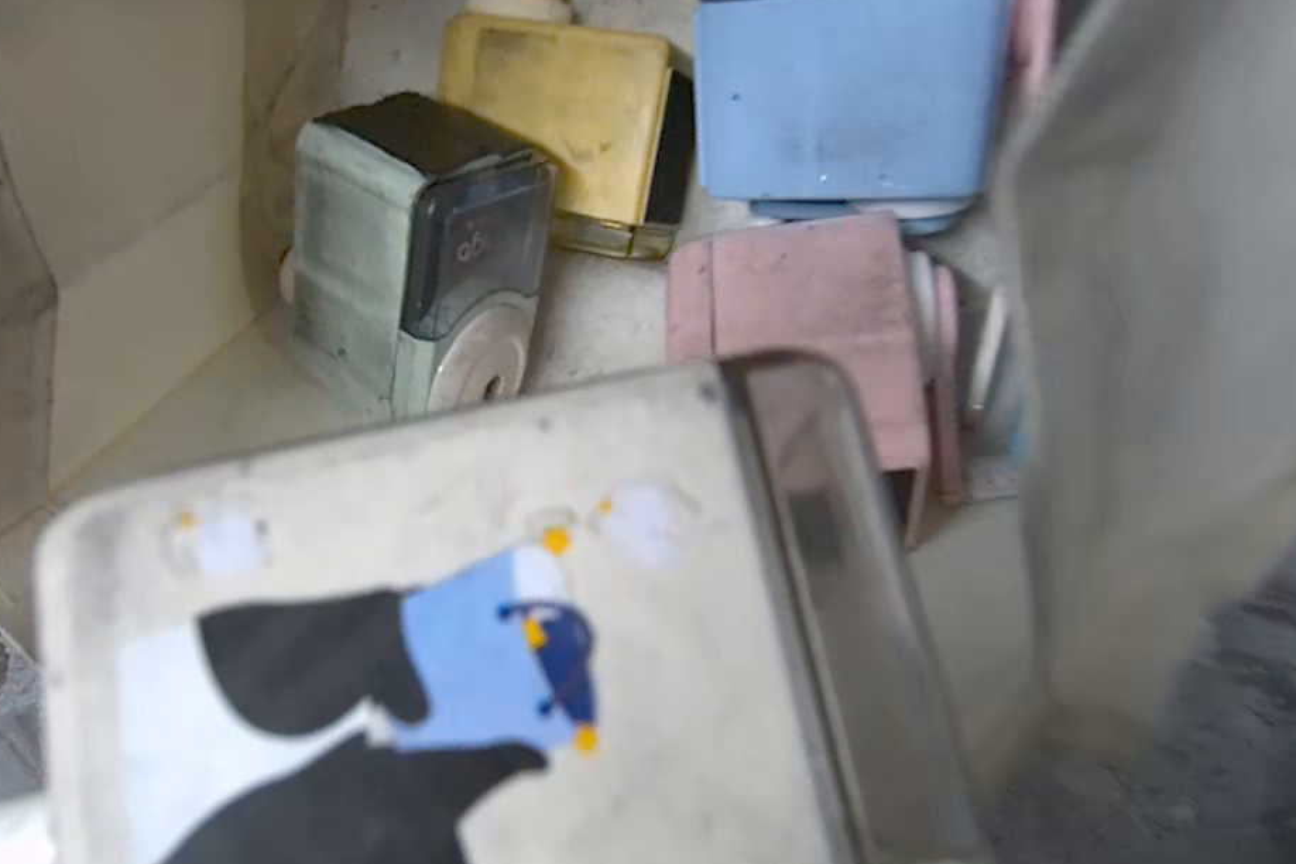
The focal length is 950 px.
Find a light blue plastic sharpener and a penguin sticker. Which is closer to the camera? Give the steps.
Light blue plastic sharpener: pixel (853, 13), depth: about 22.7 cm
Penguin sticker: pixel (326, 724), depth: about 7.7 cm
Compare the depths: 7.7 < 22.7
Closer to the camera: penguin sticker
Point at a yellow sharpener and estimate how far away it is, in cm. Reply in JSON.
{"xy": [589, 95], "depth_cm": 27.0}
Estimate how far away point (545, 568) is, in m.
0.08
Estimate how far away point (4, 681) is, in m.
0.32
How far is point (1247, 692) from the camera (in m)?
0.24
